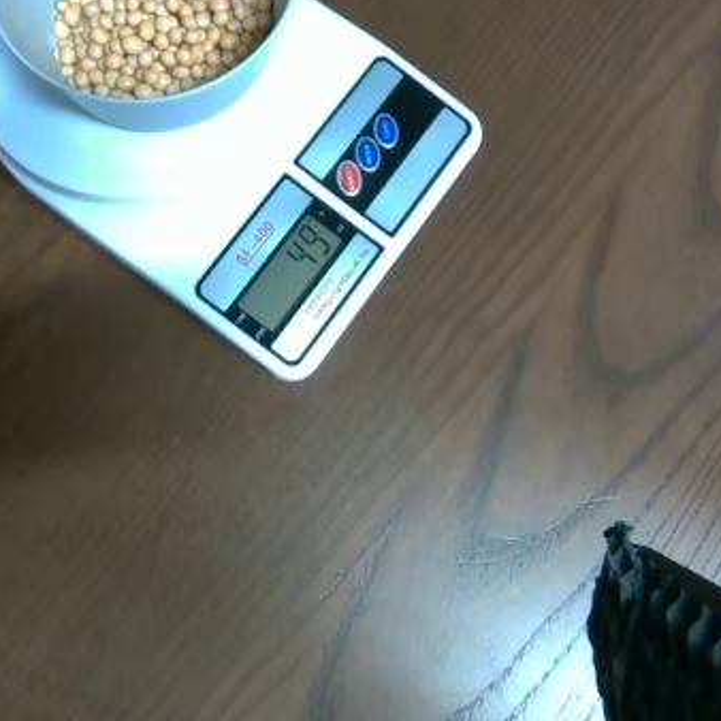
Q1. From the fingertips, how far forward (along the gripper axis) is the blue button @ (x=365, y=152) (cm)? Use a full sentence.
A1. Ignoring sideways offset, the blue button @ (x=365, y=152) is ahead of the fingertips along the tool axis by 24.7 centimetres.

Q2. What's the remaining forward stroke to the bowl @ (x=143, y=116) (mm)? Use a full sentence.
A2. The forward offset of the bowl @ (x=143, y=116) from the gripper's fingertips along the tool axis is 206 millimetres.

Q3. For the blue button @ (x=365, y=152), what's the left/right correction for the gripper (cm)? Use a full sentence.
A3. Measured left/right from the fingertips, the blue button @ (x=365, y=152) sits 4.2 centimetres to the right.

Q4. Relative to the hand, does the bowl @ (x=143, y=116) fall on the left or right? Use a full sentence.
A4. The side of the gripper that the bowl @ (x=143, y=116) is on is the left.

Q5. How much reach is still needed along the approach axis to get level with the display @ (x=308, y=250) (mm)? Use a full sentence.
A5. Along where the gripper points, the separation between its tips and the display @ (x=308, y=250) is 219 millimetres.

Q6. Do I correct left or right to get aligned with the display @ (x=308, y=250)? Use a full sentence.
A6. The lateral correction needed for the display @ (x=308, y=250) is to the right.

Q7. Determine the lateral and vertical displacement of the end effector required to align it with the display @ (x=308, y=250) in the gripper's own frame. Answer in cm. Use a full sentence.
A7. In the end effector's frame, pointing the fingers straight at the display @ (x=308, y=250) calls for a shift of 1.5 centimetres to the right and 2.7 centimetres down.

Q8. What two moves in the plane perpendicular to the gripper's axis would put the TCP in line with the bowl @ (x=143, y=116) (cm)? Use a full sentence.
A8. The sideways and vertical offset from the gripper's axis to the bowl @ (x=143, y=116) is 5.0 centimetres to the left and 3.2 centimetres up.

